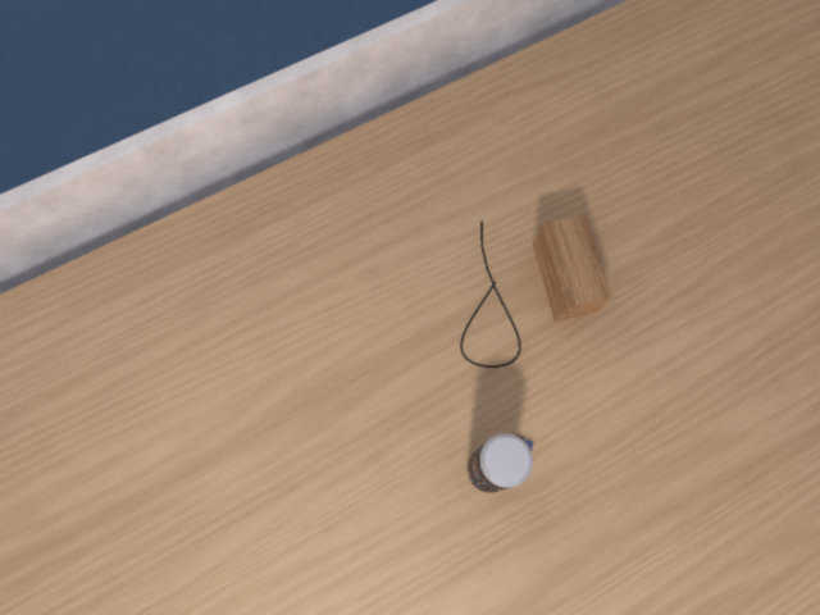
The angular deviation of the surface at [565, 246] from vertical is 90°.
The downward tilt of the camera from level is 73°.
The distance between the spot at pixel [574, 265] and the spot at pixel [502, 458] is 262 mm.
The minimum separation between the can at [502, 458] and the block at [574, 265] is 176 mm.
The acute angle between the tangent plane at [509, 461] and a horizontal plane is 0°.
